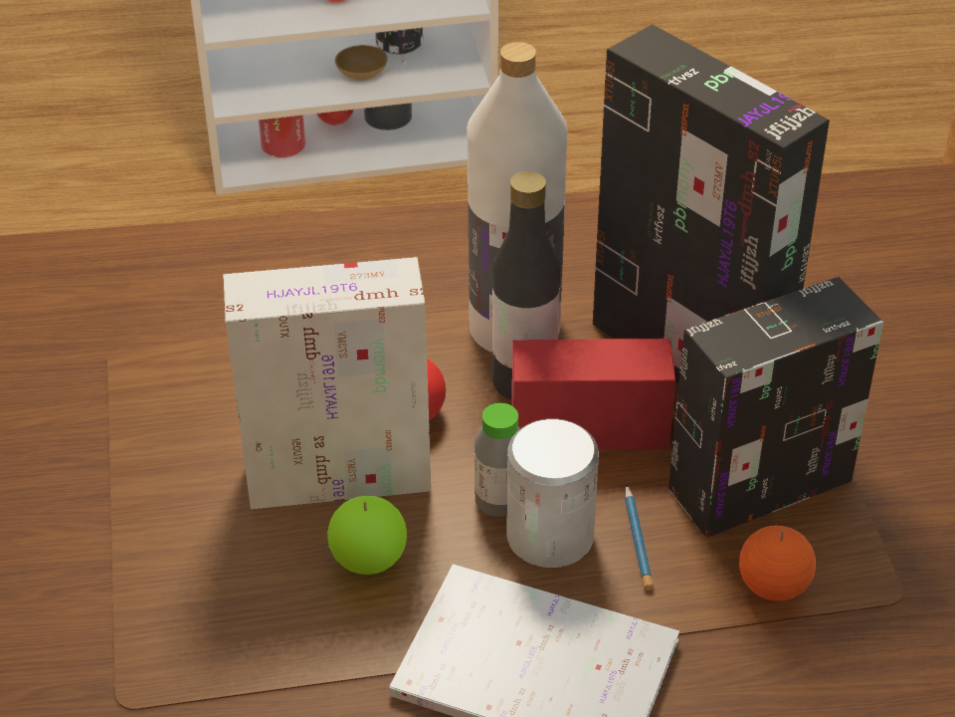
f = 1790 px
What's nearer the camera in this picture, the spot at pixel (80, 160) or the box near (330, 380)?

The box near (330, 380) is in front.

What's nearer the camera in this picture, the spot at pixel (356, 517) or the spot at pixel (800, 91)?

The spot at pixel (356, 517) is in front.

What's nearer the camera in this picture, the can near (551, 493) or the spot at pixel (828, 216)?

The can near (551, 493) is in front.

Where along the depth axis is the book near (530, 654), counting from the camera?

Maybe 4.7 feet.

